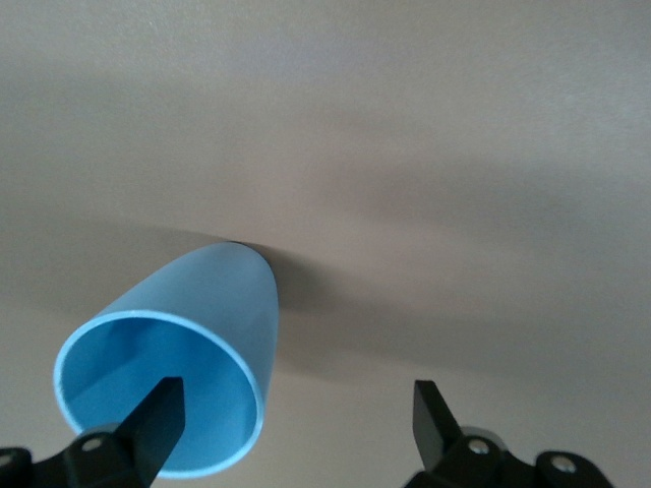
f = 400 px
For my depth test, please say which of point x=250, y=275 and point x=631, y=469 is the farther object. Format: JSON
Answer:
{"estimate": "point x=631, y=469"}
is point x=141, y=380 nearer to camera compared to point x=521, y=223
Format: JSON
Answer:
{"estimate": true}
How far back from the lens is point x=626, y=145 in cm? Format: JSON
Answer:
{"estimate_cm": 20.2}
